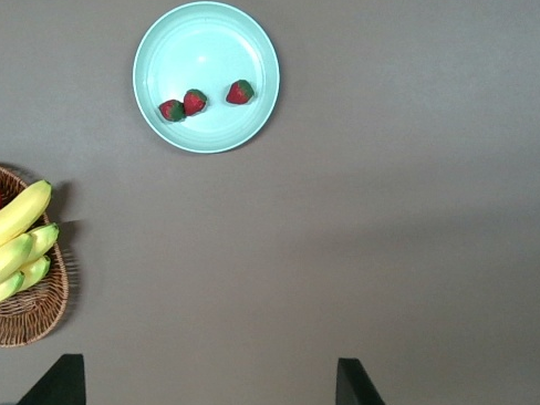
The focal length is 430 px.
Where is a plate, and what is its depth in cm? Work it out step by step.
Location: (204, 47)
Opposite edges: (206, 1), (206, 152)
Size in pixels = 152 - 1 = 151 px
True size ~ 19.8 cm
Depth = focal length * true size / size in pixels = 430 * 19.8 / 151 = 56.4 cm
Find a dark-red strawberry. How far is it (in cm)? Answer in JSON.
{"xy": [172, 110], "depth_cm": 57.6}
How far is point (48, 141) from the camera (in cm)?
61.7
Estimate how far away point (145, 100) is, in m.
0.589
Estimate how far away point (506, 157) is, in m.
0.619
